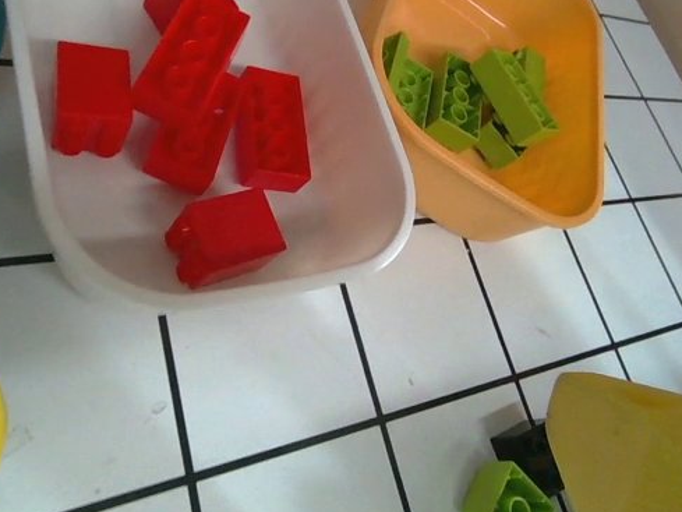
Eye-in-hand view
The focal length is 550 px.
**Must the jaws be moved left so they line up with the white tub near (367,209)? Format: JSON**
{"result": false}

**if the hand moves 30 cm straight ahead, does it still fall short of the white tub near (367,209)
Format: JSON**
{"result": false}

